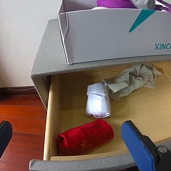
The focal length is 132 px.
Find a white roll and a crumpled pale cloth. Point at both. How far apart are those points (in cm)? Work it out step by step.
White roll: at (98, 101), depth ~ 30.9 cm
Crumpled pale cloth: at (131, 82), depth ~ 34.4 cm
Offset across the image ~ 11.7 cm
Depth offset = 34.4 - 30.9 = 3.5 cm
Total distance = sqrt(offset across the image**2 + depth offset**2) = sqrt(11.7**2 + 3.5**2) = 12.2 cm
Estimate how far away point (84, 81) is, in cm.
43.4
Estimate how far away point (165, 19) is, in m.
0.201
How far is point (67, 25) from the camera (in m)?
0.228
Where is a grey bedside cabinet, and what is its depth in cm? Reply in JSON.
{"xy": [46, 58], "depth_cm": 31.8}
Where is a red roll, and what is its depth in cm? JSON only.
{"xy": [84, 137], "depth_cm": 24.5}
